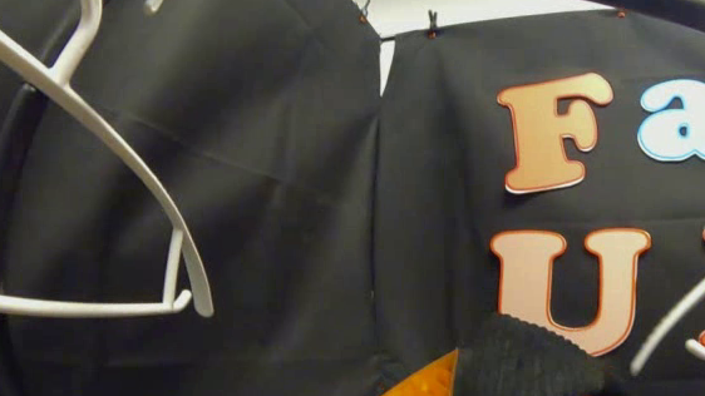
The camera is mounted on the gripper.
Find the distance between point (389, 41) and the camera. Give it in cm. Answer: I'd estimate 122cm.
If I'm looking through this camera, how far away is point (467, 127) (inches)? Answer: Point (467, 127) sits about 36in away.
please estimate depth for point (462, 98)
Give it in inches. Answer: It's 37in away.
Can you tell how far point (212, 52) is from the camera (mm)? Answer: Approximately 609mm.
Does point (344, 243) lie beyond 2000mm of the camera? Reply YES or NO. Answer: NO
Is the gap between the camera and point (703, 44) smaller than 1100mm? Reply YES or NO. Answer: YES
